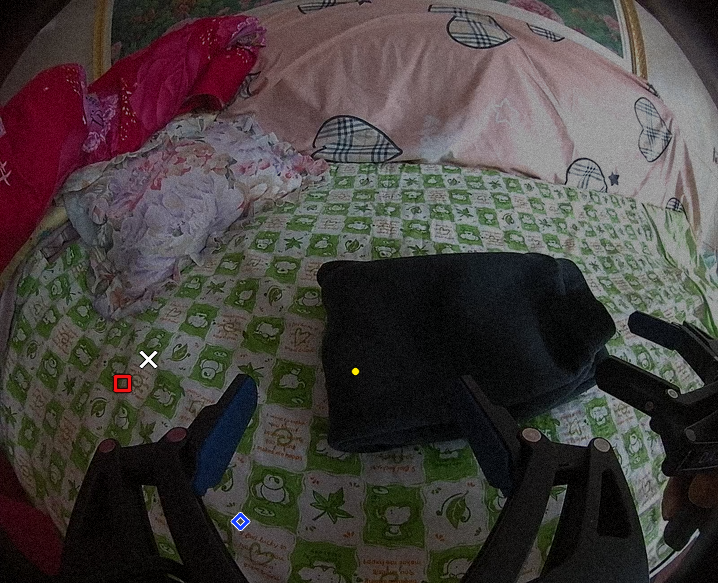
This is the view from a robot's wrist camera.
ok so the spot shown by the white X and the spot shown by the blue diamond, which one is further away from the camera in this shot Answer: spot shown by the white X
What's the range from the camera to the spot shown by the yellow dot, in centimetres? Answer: 17.4
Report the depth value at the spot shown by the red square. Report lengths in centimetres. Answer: 20.1
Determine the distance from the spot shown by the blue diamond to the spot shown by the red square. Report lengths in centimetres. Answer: 18.7
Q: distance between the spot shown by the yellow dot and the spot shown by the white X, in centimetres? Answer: 22.3
